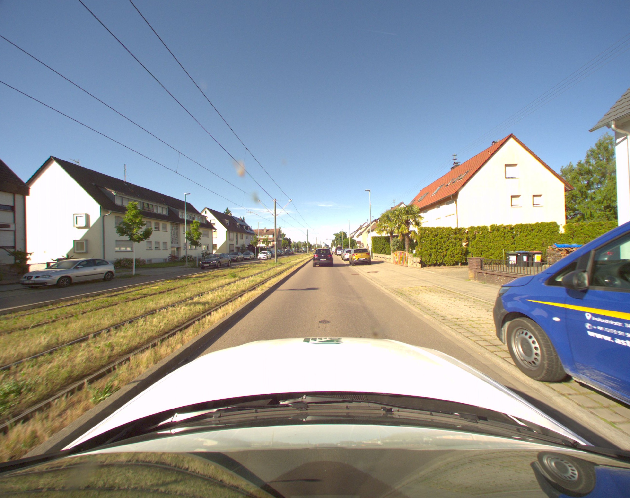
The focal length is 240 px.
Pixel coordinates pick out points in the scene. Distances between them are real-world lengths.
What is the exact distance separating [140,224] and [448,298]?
19.6m

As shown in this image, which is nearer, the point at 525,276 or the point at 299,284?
the point at 525,276

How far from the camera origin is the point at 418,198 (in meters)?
34.8

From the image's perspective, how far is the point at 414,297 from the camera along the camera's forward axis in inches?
282

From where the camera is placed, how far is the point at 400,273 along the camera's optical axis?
1325 cm

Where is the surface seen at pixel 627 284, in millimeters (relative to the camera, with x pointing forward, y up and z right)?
(1843, -287, 2408)

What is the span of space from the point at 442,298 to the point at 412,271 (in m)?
6.99

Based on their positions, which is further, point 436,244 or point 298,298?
point 436,244

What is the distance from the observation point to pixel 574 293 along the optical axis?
2.19 metres

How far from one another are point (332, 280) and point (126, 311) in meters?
7.80

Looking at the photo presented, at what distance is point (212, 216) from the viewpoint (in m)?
54.0

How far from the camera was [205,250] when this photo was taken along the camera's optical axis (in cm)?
4536

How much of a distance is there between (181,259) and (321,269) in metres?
24.6

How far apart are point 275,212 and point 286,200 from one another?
71.2 inches

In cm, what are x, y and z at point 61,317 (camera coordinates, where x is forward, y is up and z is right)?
(554, -162, -606)

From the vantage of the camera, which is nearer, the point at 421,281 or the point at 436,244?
the point at 421,281

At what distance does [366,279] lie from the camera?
40.1 ft

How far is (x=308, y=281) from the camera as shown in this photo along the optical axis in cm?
1120

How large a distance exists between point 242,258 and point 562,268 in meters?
38.4

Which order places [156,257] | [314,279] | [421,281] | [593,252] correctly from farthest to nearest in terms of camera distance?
[156,257] > [314,279] > [421,281] > [593,252]

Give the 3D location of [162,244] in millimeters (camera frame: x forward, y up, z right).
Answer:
(33643, 413, -22315)

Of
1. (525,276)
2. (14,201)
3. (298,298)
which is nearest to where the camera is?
(525,276)

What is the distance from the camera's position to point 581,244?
7.23ft
